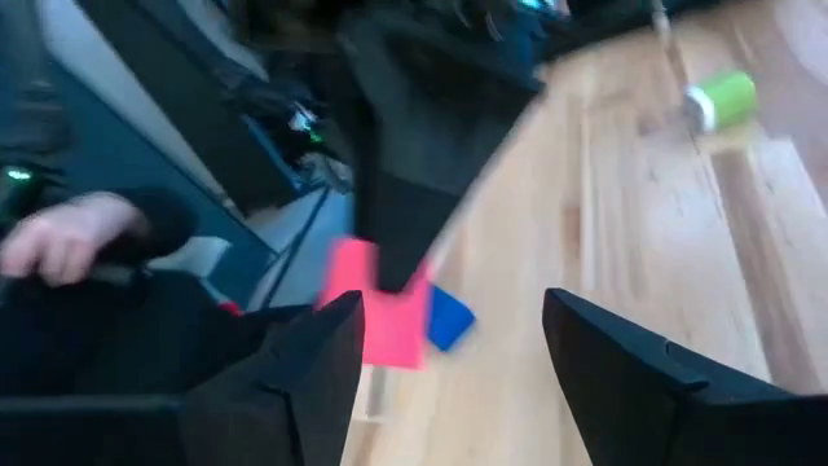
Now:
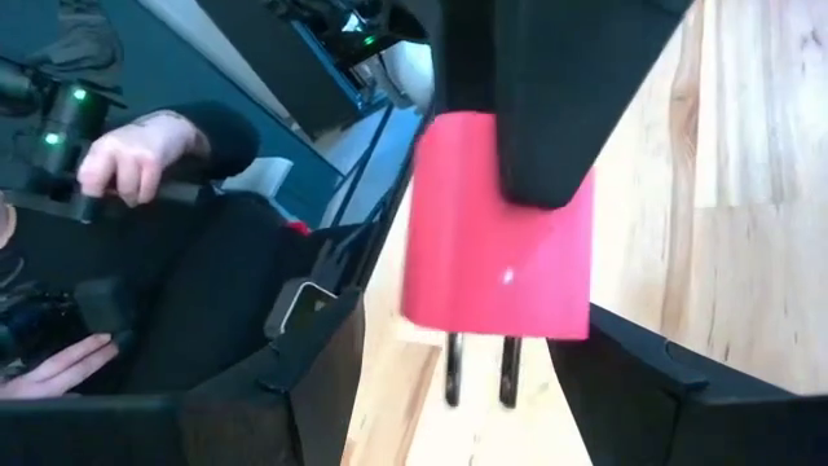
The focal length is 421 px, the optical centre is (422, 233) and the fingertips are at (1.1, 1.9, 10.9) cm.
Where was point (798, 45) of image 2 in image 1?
[644, 180]
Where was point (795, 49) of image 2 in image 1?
[641, 183]
